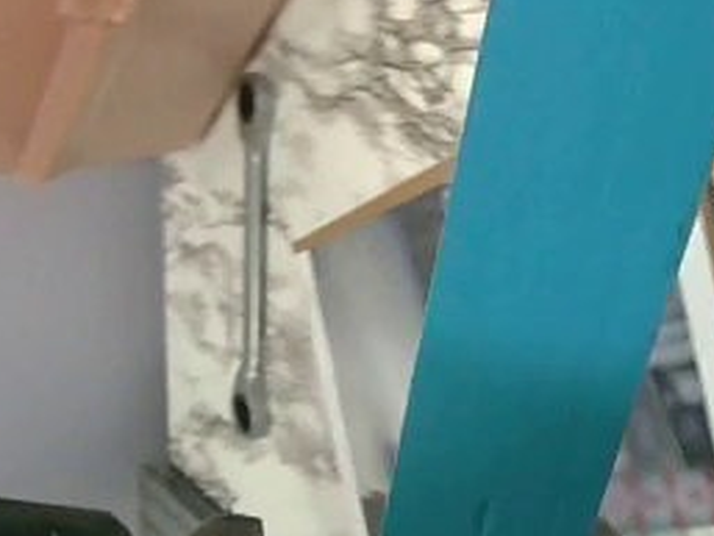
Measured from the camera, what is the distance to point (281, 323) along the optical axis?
67.7 cm

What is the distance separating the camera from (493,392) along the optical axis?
10.3 centimetres

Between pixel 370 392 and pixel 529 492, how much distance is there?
1.612ft

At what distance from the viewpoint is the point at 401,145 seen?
0.548m

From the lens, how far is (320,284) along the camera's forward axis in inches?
24.82

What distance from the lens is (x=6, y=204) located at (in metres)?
0.814

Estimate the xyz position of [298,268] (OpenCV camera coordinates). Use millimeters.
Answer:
(-33, 1, 651)

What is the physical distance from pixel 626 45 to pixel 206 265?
2.226 ft

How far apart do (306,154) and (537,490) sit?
20.89 inches

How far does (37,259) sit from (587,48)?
0.783 meters

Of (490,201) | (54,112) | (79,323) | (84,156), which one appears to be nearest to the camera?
(490,201)

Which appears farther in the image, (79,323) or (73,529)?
(79,323)

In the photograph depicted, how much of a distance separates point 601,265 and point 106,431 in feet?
2.748

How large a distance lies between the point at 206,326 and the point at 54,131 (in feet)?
0.619

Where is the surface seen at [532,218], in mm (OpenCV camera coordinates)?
(16, -4, 97)

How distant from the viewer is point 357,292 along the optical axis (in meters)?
0.598

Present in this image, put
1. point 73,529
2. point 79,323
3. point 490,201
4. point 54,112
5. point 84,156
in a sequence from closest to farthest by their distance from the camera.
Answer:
point 490,201
point 73,529
point 54,112
point 84,156
point 79,323

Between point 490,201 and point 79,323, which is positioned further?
point 79,323

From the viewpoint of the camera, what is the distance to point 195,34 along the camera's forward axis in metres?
0.612

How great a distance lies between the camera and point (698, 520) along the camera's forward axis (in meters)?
0.399

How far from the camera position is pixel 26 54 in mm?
581

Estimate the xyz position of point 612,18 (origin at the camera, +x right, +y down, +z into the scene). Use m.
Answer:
(0.021, -0.020, 0.091)
